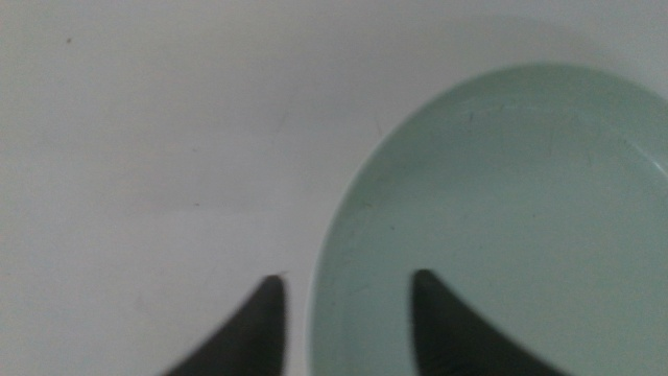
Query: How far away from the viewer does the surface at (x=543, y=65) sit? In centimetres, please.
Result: ~19.1 centimetres
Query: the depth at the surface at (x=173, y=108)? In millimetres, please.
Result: ~162 millimetres
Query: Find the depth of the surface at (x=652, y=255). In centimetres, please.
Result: ~19.9 centimetres
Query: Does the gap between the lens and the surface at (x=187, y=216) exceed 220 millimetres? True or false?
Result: false
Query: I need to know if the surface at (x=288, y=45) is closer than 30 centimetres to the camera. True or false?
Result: true
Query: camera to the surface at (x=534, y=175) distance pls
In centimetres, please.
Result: ~18.7 centimetres
